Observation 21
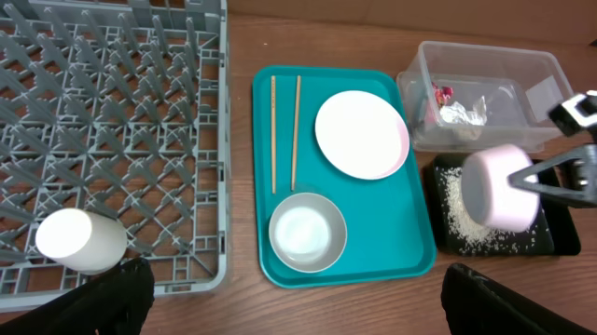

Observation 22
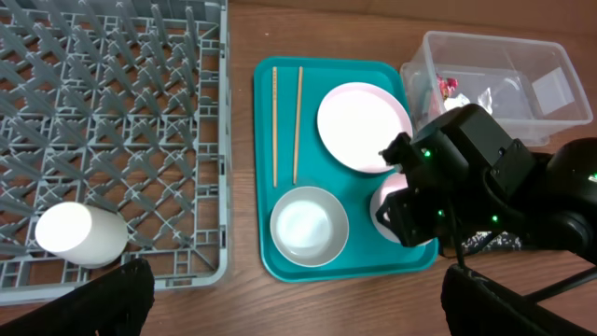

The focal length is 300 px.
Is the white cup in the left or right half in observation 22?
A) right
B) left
B
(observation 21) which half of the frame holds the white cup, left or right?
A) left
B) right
A
